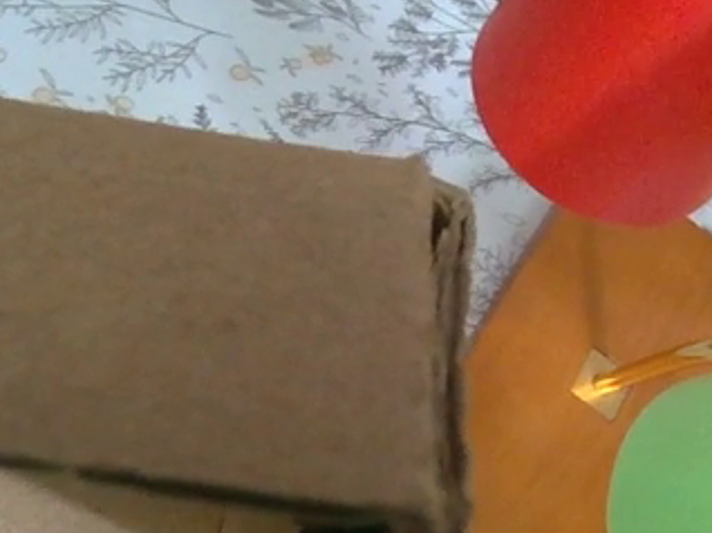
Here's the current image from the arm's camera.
Which of these two is further from the camera: the point at (507, 413), the point at (650, 126)?
The point at (507, 413)
Which is closest to the camera between the point at (366, 92) and the point at (500, 66)?
The point at (500, 66)
If I'm looking through this camera, how far away is the point at (574, 166)?
22.2 cm
Give the 3D distance separating the point at (650, 126) and the point at (500, 66).
4.2 cm
distance camera the point at (128, 32)
40.0 cm
